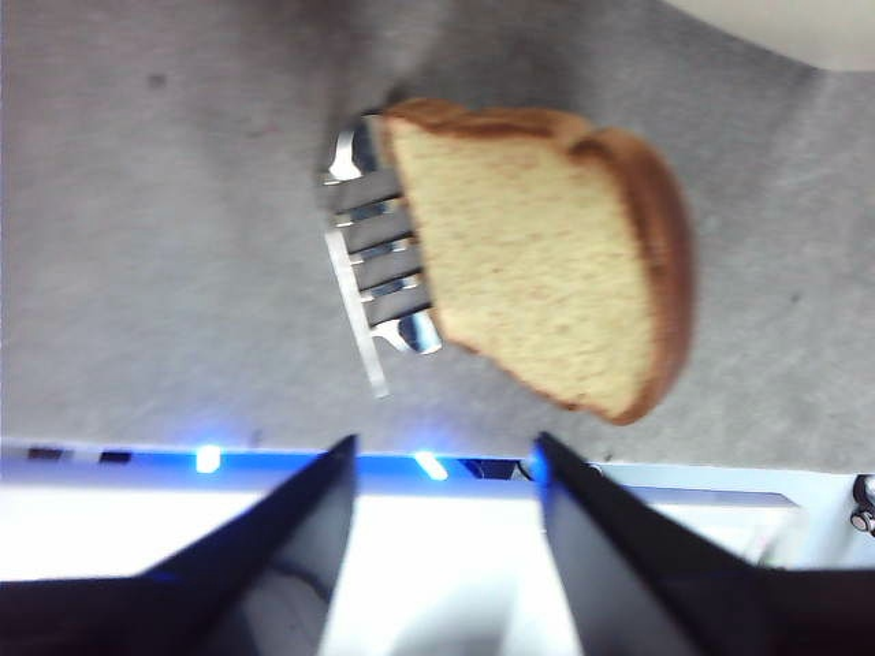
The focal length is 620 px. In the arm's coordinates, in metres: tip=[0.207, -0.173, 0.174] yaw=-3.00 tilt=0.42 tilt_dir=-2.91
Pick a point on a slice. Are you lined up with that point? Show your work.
Slice: pixel (551, 222)
Going straight down, the gripper lands at: (294, 280)
Offset right in the picture ≈ 0.067 m
Offset up in the picture ≈ 0.036 m
Picture right, in the arm's axes = (cos(yaw), sin(yaw)) = (cos(-3.00), sin(-3.00)) = (-0.990, -0.141)
Picture up, in the arm's axes = (-sin(yaw), cos(yaw)) = (0.141, -0.990)
Move = offset right · picture right + offset up · picture up = 0.067 · (-0.990, -0.141) + 0.036 · (0.141, -0.990) = (-0.061, -0.045) m
Target = tip + move = (0.207, -0.173) + (-0.061, -0.045) = (0.146, -0.218) m
Length of the move = √((-0.061)² + (-0.045)²) = 0.076 m
Lined up (within 0.02 m)? 0.076 ≥ 0.02, so no
